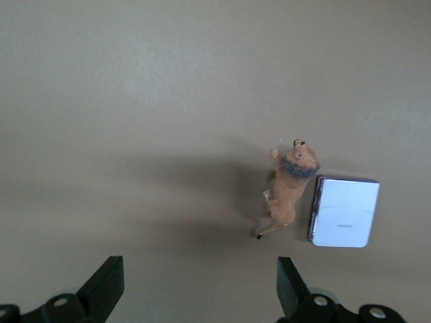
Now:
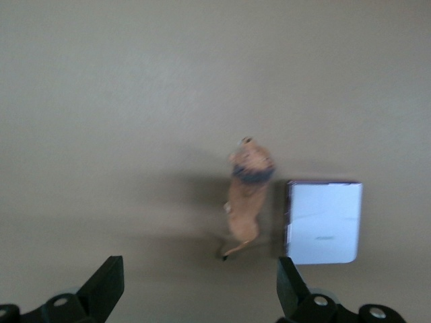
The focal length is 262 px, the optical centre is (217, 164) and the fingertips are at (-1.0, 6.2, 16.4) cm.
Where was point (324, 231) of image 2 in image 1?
[344, 220]
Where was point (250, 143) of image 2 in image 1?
[303, 145]
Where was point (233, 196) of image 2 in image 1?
[279, 186]
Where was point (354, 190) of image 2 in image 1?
[373, 188]
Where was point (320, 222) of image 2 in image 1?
[343, 212]
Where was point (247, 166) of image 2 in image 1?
[299, 163]
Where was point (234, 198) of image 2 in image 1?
[280, 188]
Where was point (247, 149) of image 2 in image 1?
[300, 149]
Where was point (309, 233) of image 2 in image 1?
[332, 221]
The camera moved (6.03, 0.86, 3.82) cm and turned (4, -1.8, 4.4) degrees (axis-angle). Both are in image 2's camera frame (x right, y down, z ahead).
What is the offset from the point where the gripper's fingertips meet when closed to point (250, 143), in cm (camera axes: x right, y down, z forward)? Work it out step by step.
Match in image 1: (303, 145)
Lens distortion: small
With the camera's turn undone = (303, 145) rotated by (-4, 1.8, -4.4) degrees = (311, 156)
Shift in x = 311 - 250 = 61 px
Pixels from centre = 311 - 217 = 94 px
Depth = (focal length × move right - pixels from centre × move ahead) / shift = (262 × 6.03 - 94 × 3.82) / 61 = (1579.86 - 359.08) / 61 = 1220.78 / 61 = 20.0 cm
Right of the camera = (x - centre x) × depth / focal length = (250 - 217) × 20.0 / 262 = 2.5 cm
Down from the camera = (y - centre y) × depth / focal length = (143 - 164) × 20.0 / 262 = -1.6 cm
Offset = (right, down, depth) - fingertips = (2.5, -1.6, 20.0) - (-1.0, 6.2, 16.4) = (3.5, -7.8, 3.6) cm
Would closing now pinch that exact spot? no
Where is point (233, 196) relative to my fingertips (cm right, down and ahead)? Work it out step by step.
Match in image 1: (279, 186)
Lens distortion: small
With the camera's turn undone = (279, 186) rotated by (-4, 1.8, -4.4) degrees = (291, 200)
Shift in x = 291 - 233 = 58 px
Pixels from centre = 291 - 217 = 74 px
Depth = (focal length × move right - pixels from centre × move ahead) / shift = (262 × 6.03 - 74 × 3.82) / 58 = (1579.86 - 282.68) / 58 = 1297.18 / 58 = 22.4 cm
Right of the camera = (x - centre x) × depth / focal length = (233 - 217) × 22.4 / 262 = 1.4 cm
Down from the camera = (y - centre y) × depth / focal length = (196 - 164) × 22.4 / 262 = 2.7 cm
Offset = (right, down, depth) - fingertips = (1.4, 2.7, 22.4) - (-1.0, 6.2, 16.4) = (2.4, -3.5, 6.0) cm
Would closing now pinch that exact spot? no
